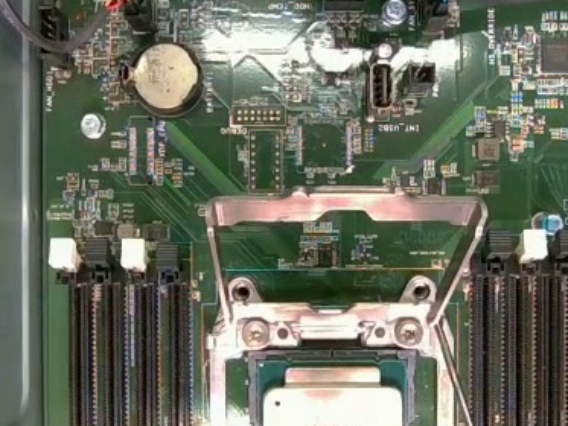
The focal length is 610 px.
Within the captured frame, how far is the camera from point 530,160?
0.627ft

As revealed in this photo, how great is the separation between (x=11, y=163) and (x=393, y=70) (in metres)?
0.120

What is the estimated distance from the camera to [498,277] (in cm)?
18.4

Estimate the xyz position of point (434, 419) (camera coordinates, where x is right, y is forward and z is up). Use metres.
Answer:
(0.048, 0.185, -0.065)

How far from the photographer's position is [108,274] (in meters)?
0.184

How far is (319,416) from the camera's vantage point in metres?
0.177

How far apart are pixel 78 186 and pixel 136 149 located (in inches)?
0.86

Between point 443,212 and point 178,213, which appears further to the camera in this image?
point 178,213

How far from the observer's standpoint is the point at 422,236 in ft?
0.625

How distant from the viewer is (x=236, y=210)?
0.425 ft

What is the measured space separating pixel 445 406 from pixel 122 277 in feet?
0.356

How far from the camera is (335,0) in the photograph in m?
0.194

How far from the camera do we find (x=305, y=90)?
0.194 metres

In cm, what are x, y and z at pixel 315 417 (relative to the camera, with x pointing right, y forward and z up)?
(1.0, 17.8, -6.2)

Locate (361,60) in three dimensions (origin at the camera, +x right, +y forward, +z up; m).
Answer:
(0.025, 0.195, 0.048)

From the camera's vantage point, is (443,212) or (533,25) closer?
(443,212)

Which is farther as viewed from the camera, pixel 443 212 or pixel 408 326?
pixel 408 326

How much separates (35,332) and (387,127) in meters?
0.128

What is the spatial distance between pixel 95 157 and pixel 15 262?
0.040m

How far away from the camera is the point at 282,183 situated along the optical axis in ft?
0.623

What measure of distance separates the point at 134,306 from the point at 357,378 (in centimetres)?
7.2
